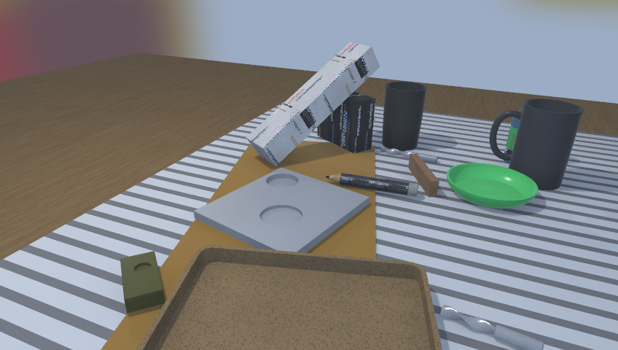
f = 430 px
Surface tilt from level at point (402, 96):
90 deg
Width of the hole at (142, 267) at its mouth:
0.016 m
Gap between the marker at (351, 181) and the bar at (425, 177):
0.014 m
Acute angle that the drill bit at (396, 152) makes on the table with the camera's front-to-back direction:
65 deg
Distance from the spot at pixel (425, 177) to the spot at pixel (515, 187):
0.135 m
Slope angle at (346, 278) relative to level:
0 deg
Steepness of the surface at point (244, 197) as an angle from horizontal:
0 deg
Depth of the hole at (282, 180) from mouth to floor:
0.007 m
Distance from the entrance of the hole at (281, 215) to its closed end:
0.004 m
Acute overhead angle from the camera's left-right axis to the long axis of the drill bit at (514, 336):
32 deg
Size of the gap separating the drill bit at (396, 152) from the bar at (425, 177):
0.031 m
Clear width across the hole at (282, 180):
0.046 m
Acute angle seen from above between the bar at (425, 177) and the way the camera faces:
5 deg
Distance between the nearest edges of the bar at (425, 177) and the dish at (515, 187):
0.018 m
